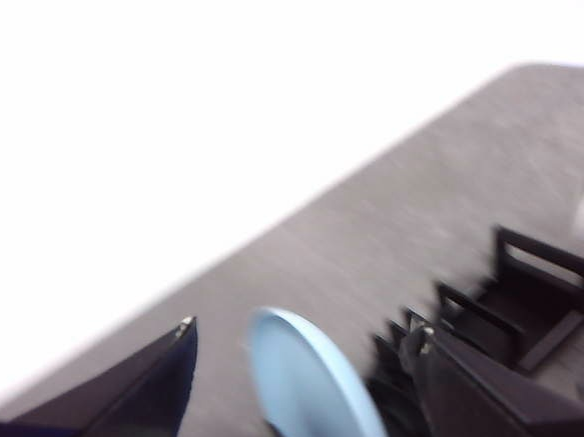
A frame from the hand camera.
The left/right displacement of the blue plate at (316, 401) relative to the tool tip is 1.2 centimeters right.
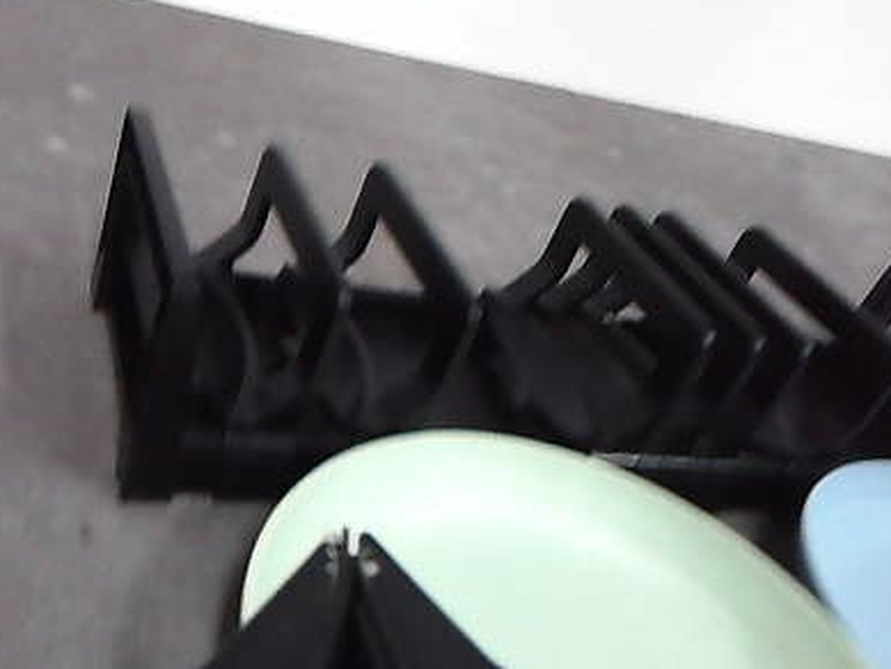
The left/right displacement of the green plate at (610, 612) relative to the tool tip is 8.6 centimeters right.
